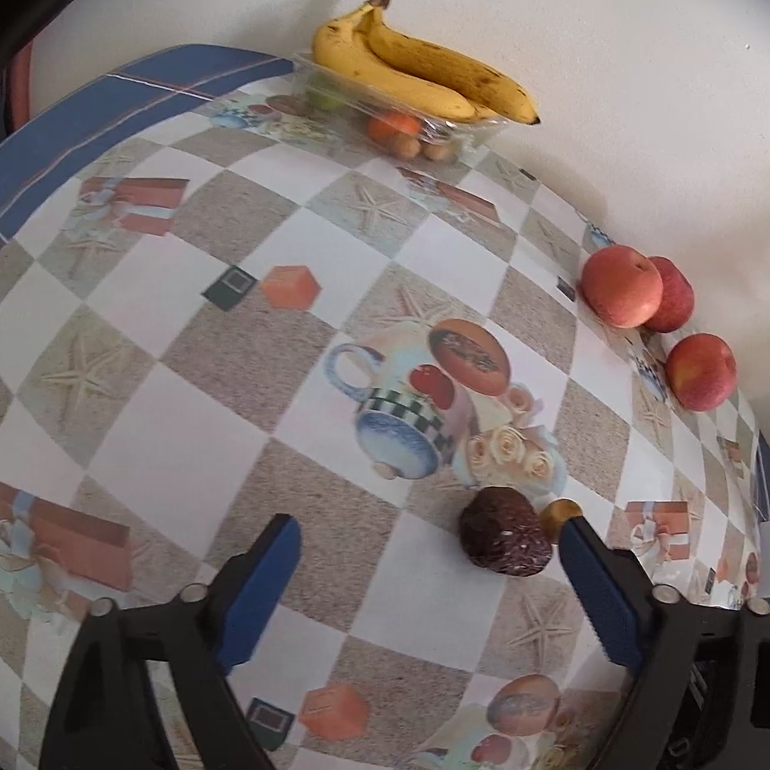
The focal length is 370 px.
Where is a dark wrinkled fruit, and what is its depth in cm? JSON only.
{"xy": [502, 537], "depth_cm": 14.1}
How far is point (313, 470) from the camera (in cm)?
14.8
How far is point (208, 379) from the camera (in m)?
0.139
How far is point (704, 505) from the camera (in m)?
0.259
